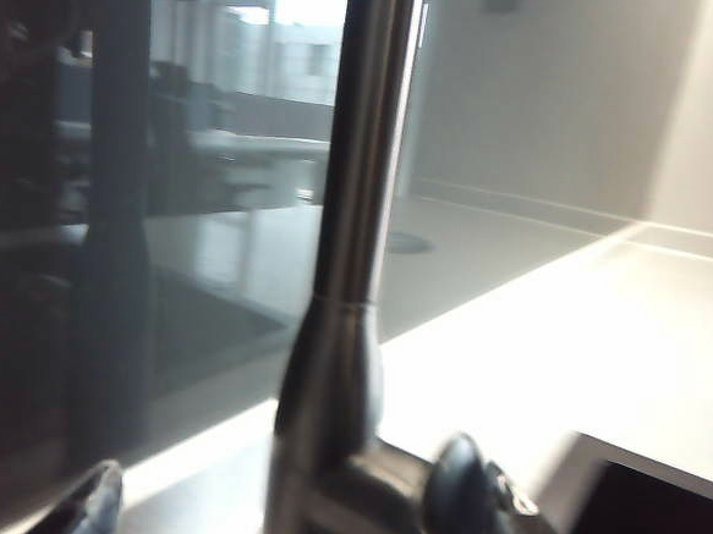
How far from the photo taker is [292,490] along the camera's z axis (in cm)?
18.6

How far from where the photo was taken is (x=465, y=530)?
10.2 centimetres

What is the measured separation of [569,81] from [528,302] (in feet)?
0.772

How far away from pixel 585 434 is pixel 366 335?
0.960 ft

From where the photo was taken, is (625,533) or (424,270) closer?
(625,533)

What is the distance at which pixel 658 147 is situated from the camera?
1088 millimetres

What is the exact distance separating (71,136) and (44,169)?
0.045 ft

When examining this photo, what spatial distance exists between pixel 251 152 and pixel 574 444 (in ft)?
0.985

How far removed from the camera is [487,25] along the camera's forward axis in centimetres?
39.7

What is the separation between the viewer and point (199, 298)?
0.819 ft

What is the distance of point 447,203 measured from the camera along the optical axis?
425 millimetres

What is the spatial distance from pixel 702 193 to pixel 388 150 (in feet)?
4.062

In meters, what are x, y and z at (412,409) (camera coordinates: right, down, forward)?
(0.042, 0.107, 0.417)

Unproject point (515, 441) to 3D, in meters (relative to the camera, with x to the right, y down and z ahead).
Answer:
(0.111, 0.123, 0.392)

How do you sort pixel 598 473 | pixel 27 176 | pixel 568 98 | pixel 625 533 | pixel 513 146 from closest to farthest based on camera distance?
1. pixel 27 176
2. pixel 625 533
3. pixel 598 473
4. pixel 513 146
5. pixel 568 98

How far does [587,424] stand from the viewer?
16.91 inches

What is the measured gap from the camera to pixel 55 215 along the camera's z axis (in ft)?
0.613

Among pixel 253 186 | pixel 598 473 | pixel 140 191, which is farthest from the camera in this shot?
pixel 598 473

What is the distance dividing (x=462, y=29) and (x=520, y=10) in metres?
0.093

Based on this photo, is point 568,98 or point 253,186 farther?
point 568,98

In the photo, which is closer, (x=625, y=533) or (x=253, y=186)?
(x=253, y=186)

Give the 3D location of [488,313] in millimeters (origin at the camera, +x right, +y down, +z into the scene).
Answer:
(121, 43, 510)

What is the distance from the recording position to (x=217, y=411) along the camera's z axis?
0.925ft
